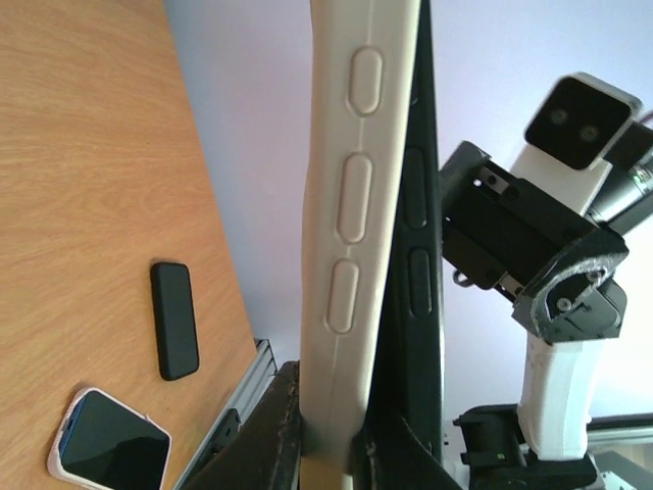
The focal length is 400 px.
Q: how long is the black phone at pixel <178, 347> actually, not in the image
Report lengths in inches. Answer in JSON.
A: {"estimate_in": 5.8}
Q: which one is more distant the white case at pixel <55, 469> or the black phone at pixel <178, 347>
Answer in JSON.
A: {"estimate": "black phone"}
